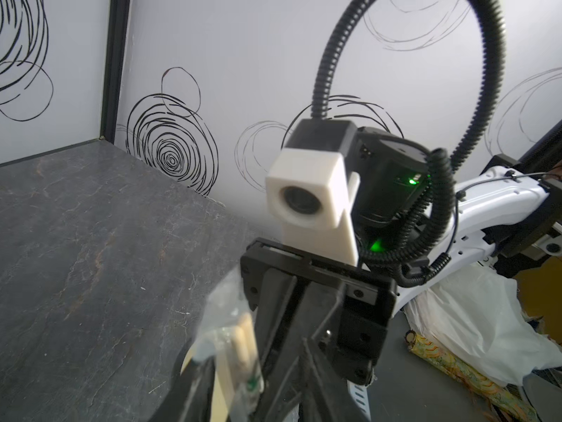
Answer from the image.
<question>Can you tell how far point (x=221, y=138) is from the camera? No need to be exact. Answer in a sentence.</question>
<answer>I'd say 66 cm.</answer>
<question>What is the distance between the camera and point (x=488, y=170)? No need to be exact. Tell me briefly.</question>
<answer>Somewhere near 37 cm.</answer>
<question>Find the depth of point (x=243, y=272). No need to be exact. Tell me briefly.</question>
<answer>Somewhere near 17 cm.</answer>
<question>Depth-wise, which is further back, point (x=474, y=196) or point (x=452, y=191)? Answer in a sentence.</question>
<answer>It's point (x=474, y=196).</answer>
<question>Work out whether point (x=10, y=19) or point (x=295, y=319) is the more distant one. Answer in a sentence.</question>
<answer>Point (x=10, y=19) sits farther back.</answer>
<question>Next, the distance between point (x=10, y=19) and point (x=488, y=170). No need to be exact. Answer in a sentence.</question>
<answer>It comes to 81 cm.</answer>
